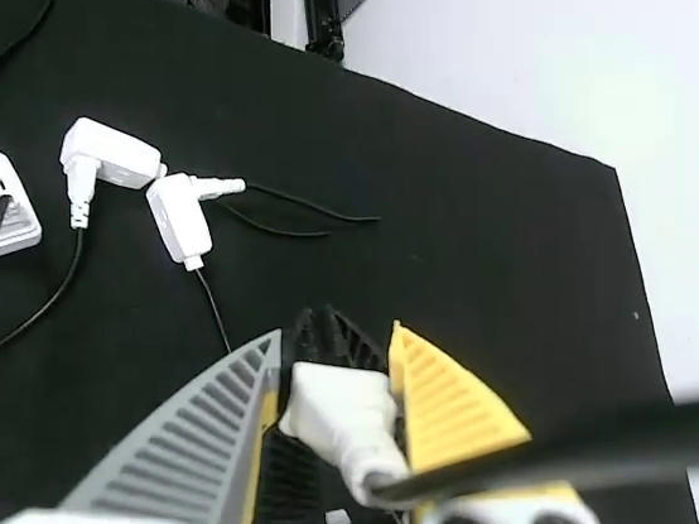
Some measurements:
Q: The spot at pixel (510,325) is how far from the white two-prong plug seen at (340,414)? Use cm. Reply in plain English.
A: The white two-prong plug seen at (340,414) and the spot at pixel (510,325) are 44.0 cm apart.
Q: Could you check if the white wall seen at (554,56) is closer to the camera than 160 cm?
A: Yes
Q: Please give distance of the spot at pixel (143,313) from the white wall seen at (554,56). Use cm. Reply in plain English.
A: From the spot at pixel (143,313) to the white wall seen at (554,56) it is 73.6 cm.
